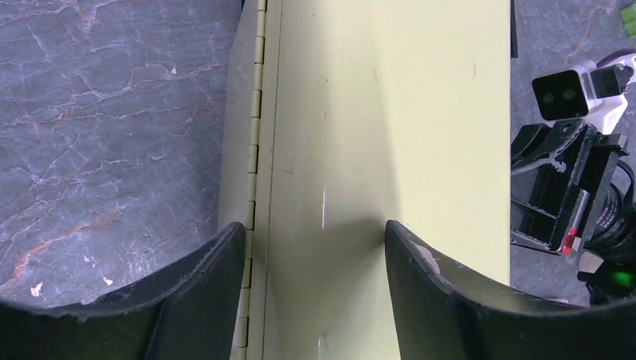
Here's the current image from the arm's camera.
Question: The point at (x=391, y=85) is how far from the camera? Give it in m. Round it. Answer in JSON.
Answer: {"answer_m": 0.16}

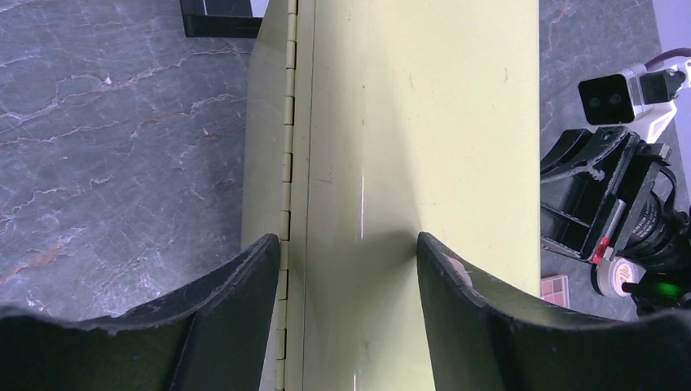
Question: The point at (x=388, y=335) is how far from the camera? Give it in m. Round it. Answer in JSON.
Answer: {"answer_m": 0.14}

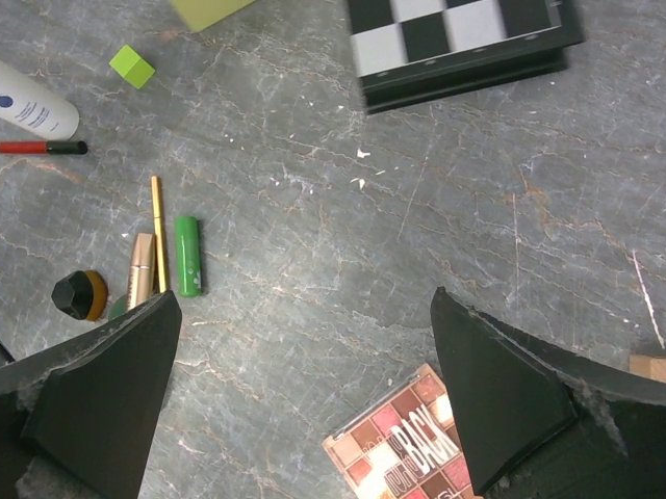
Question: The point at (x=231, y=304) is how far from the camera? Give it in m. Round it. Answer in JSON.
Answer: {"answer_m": 0.38}

